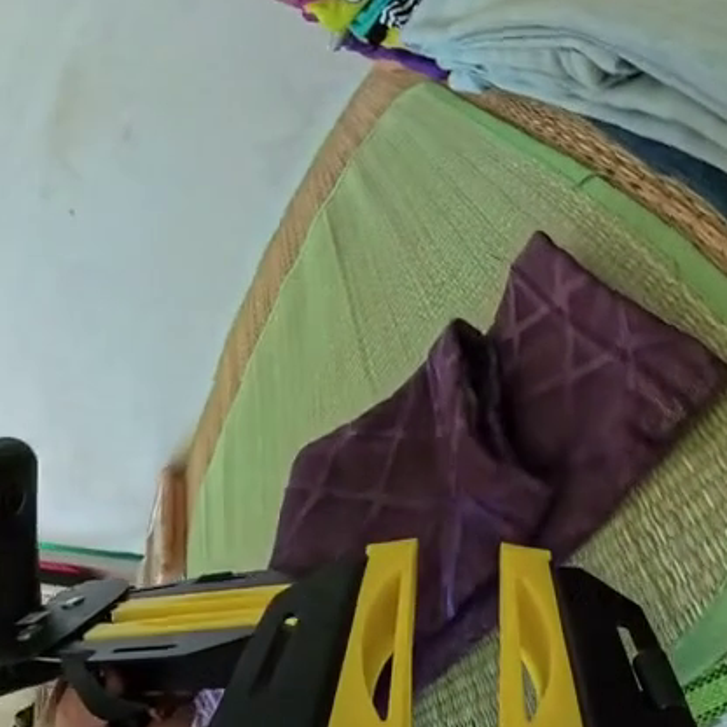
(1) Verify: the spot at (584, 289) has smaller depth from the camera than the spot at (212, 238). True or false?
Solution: True.
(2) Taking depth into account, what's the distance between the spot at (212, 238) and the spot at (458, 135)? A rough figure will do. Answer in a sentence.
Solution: As the crow flies, the spot at (212, 238) to the spot at (458, 135) is 38 in.
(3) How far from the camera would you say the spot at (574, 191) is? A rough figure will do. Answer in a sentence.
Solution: Seen from the camera, the spot at (574, 191) lies at a depth of 14 in.
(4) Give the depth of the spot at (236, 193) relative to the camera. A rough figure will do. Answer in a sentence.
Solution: The distance between the camera and the spot at (236, 193) comes out to 54 in.
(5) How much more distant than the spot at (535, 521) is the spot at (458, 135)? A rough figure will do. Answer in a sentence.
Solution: Along the optical axis, the spot at (458, 135) lies beyond the spot at (535, 521) by 14 in.
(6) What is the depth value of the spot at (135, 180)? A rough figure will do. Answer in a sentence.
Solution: Looking through the camera, the spot at (135, 180) is about 51 in away.
